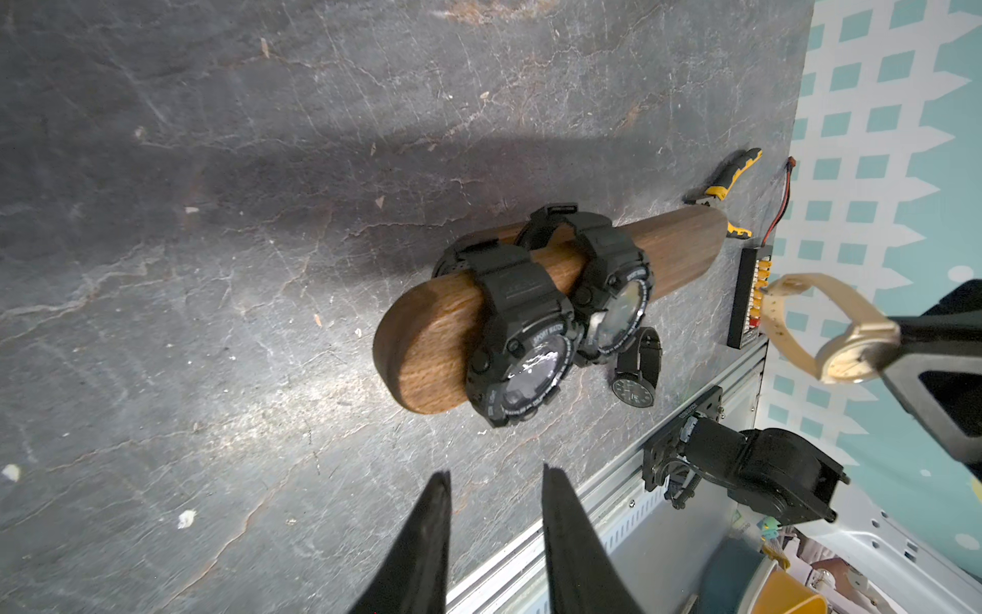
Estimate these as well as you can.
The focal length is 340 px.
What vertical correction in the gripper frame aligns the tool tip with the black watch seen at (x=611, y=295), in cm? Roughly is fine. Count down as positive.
-2
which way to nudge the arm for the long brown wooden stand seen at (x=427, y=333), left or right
left
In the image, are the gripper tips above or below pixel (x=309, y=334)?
below
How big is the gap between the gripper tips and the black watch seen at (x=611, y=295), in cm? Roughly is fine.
9
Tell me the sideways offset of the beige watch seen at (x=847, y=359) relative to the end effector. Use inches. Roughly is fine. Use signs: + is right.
7
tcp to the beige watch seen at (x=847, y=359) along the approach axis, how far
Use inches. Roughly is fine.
3
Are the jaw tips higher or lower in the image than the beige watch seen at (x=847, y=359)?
lower
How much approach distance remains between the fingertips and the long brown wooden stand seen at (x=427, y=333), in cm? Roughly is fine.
4
